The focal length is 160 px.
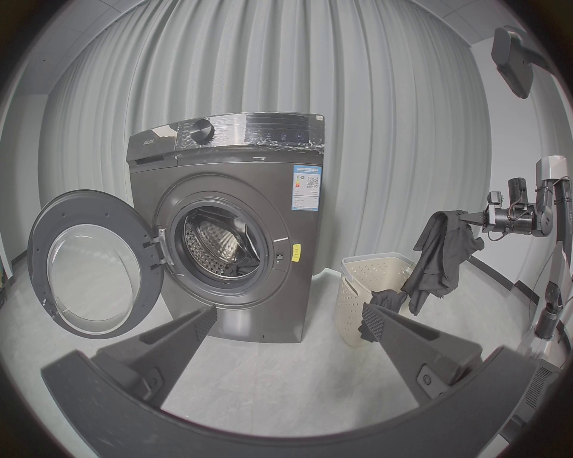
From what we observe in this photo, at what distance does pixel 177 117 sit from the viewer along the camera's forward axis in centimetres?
71.6

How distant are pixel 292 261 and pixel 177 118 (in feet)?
3.582

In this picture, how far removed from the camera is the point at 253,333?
1.835 feet

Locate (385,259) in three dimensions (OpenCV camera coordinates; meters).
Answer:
(0.517, 0.160, 0.715)

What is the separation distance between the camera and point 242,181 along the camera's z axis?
368 mm

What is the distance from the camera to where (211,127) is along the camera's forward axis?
303mm

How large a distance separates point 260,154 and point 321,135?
0.149 m

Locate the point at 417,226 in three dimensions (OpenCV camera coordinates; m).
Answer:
(1.034, -0.017, 0.998)

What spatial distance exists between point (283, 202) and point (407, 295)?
560 millimetres

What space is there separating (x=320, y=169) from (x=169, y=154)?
396mm

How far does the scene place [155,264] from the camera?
39.9 cm

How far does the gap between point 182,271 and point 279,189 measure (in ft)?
1.406

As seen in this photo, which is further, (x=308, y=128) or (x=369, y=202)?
(x=369, y=202)

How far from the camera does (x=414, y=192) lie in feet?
3.107

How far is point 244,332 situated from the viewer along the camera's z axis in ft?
1.823

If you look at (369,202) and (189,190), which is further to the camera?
(369,202)

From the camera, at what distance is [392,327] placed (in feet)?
0.209

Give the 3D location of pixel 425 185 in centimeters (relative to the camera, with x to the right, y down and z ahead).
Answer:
(104.0, -32.7, 89.1)

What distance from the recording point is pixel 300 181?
1.191 ft

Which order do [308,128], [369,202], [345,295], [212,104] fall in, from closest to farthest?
[308,128]
[345,295]
[212,104]
[369,202]

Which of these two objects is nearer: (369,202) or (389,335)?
(389,335)

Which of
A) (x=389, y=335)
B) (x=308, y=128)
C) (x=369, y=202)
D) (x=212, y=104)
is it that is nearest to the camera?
(x=389, y=335)

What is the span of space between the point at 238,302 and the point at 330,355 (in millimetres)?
466
